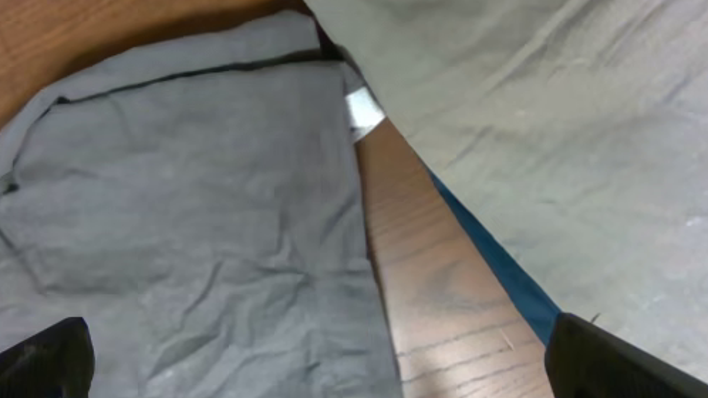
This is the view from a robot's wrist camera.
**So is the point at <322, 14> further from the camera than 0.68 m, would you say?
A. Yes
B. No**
B.

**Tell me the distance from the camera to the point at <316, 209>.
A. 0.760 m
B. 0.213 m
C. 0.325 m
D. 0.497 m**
C.

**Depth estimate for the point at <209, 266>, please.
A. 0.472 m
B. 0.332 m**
B.

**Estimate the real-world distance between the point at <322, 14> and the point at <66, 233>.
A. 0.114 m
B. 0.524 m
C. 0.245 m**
C.

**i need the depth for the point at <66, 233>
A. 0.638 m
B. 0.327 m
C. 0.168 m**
B.

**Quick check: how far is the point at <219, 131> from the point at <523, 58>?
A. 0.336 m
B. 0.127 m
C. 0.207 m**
C.

